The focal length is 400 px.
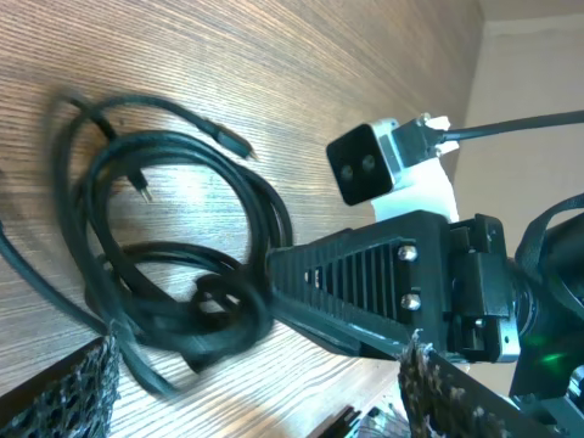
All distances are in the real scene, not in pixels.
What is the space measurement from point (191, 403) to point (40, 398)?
28.3 cm

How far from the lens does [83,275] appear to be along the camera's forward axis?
201 mm

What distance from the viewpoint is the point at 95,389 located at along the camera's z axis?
0.083m

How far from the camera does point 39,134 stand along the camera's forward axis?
0.605ft

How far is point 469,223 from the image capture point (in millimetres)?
178

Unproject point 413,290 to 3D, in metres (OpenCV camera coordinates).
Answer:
(0.049, 0.029, 0.165)

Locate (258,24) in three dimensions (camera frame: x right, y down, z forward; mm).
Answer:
(-26, -147, 296)

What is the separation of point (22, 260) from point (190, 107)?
0.446 feet

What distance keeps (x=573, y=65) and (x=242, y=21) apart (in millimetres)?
772

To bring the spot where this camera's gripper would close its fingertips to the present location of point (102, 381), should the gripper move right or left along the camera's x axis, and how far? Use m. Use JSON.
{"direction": "left", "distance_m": 0.035}

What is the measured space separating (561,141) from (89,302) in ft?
2.884

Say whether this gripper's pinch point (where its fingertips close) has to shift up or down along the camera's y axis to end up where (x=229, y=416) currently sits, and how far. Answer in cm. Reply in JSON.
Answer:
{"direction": "down", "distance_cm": 15.1}

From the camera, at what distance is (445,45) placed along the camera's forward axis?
674mm

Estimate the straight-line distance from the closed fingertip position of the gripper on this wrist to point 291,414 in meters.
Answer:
0.426

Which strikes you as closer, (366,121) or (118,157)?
(118,157)

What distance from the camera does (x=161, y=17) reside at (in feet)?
0.747

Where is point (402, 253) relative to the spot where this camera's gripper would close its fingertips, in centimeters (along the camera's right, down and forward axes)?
(5.3, -2.0, 7.3)

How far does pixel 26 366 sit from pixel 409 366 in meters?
0.203

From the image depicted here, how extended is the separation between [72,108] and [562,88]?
892mm

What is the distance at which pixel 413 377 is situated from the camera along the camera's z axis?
97 mm

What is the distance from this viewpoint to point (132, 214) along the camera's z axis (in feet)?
0.775

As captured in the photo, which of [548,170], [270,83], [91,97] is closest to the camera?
[91,97]

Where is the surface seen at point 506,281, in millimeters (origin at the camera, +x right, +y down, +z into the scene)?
(90, 26, 172)

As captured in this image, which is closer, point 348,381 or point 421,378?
point 421,378

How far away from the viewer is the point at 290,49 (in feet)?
1.097

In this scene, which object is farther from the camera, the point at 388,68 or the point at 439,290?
the point at 388,68

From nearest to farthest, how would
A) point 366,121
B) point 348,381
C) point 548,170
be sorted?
point 366,121, point 348,381, point 548,170
